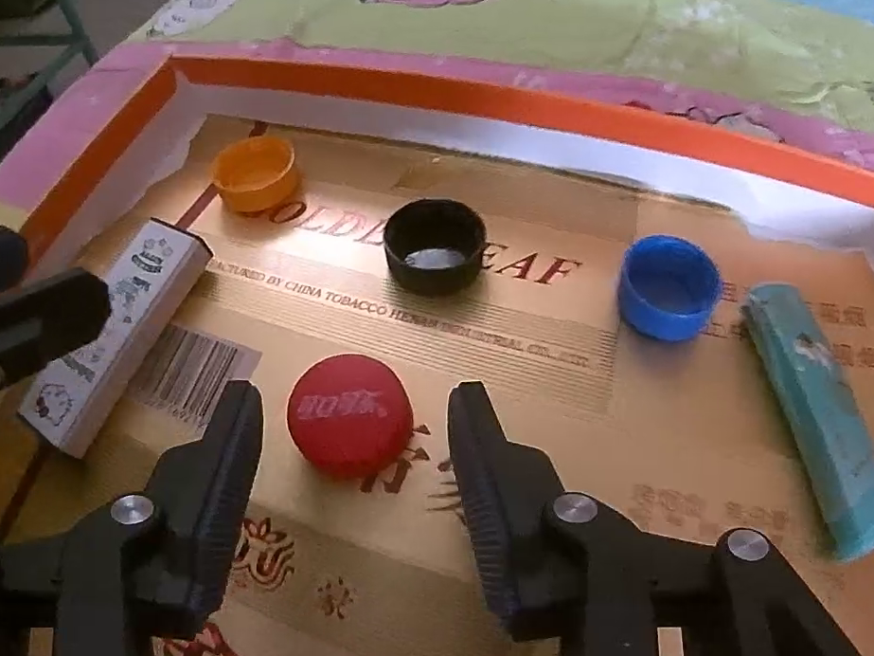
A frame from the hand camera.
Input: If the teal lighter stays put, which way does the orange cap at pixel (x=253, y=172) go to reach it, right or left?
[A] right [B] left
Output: [A]
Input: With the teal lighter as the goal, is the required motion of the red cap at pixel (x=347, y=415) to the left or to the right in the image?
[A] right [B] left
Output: [A]
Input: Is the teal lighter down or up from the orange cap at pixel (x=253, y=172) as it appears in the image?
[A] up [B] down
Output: [B]
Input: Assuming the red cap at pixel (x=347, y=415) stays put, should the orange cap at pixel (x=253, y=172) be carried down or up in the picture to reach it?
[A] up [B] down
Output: [B]
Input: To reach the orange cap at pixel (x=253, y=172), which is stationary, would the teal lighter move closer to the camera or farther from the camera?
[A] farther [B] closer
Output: [A]
